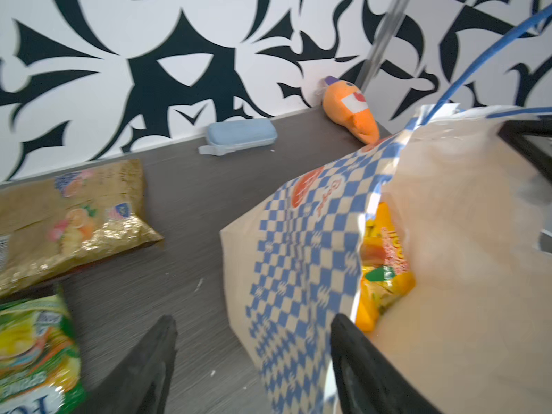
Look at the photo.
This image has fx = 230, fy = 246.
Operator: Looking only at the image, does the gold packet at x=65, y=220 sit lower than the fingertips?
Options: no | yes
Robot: no
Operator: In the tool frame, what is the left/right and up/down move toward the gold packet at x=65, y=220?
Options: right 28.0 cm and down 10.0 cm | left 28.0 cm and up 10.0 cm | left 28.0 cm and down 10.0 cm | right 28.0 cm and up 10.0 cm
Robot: left 28.0 cm and down 10.0 cm
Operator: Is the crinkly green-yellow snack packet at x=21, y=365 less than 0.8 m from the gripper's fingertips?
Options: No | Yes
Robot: Yes
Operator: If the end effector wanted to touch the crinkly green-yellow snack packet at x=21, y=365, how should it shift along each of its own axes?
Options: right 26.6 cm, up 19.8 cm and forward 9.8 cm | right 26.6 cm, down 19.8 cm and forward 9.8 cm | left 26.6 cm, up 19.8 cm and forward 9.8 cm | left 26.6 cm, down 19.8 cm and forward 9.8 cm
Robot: left 26.6 cm, down 19.8 cm and forward 9.8 cm
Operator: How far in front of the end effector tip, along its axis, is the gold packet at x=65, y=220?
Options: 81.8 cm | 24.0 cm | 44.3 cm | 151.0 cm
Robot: 24.0 cm
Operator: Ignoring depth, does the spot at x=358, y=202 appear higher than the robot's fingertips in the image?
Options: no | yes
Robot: yes
